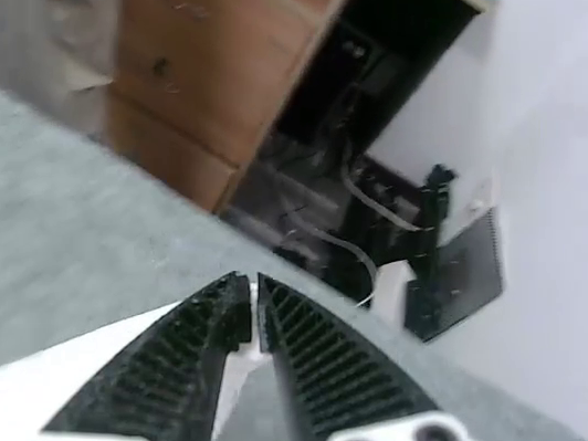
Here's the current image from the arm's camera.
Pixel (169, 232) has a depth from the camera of three hundred twenty-one millimetres.
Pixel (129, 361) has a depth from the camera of ninety-five millimetres.
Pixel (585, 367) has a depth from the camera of six hundred fifty-eight millimetres.
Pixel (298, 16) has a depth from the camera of seven hundred thirty-seven millimetres.
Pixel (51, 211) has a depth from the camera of two hundred ninety-six millimetres.
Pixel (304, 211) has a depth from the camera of one thousand two hundred fifty-four millimetres.
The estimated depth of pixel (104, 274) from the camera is two hundred eighty-six millimetres.
